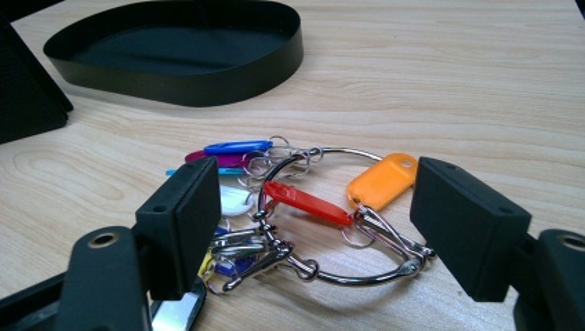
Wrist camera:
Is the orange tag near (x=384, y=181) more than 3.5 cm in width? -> No.
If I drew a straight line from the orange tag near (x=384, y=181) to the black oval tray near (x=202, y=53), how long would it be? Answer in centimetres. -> 25.2
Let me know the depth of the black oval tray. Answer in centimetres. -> 32.0
